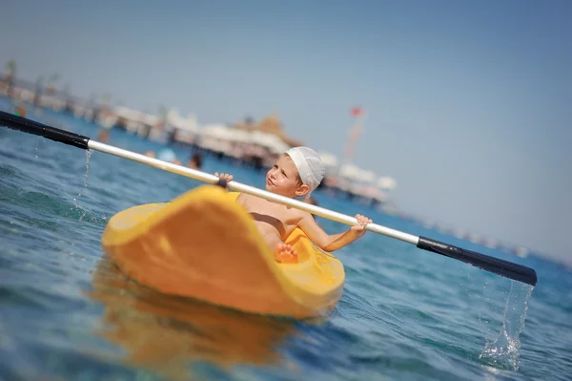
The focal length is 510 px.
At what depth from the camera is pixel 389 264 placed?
10.7 meters

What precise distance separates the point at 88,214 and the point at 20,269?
8.12 feet

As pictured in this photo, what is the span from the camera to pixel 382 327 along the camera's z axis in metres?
4.38

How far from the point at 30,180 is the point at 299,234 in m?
3.38

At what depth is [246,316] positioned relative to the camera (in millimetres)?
3096

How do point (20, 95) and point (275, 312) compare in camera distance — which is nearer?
point (275, 312)

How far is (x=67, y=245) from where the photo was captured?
12.1 feet

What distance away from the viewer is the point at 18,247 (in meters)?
3.21

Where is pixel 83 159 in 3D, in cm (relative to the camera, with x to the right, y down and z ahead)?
(-442, -67, 1121)

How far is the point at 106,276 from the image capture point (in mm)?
3148

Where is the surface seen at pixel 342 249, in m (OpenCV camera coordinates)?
(1.15, 1.20, 10.41)

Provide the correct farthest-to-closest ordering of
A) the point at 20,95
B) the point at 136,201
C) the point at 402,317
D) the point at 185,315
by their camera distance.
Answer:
the point at 20,95 → the point at 136,201 → the point at 402,317 → the point at 185,315

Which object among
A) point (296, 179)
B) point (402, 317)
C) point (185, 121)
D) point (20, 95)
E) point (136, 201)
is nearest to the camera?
point (296, 179)

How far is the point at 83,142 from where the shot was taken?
172 inches

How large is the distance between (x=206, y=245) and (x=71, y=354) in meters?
0.90

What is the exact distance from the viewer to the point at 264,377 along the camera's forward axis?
7.69 ft

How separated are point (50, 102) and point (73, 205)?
8031 cm

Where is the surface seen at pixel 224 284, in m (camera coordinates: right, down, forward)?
(-0.35, 0.53, 2.94)

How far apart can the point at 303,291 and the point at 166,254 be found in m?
0.90

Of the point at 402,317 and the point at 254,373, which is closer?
the point at 254,373

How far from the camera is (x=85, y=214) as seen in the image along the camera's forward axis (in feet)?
16.9

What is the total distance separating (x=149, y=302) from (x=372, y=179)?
2339 inches

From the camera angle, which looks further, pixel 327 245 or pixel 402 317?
pixel 402 317
